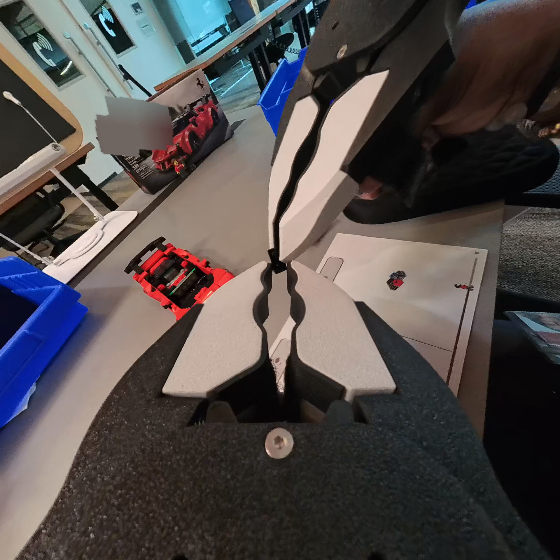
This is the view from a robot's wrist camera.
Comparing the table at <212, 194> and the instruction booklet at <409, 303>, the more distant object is the table.
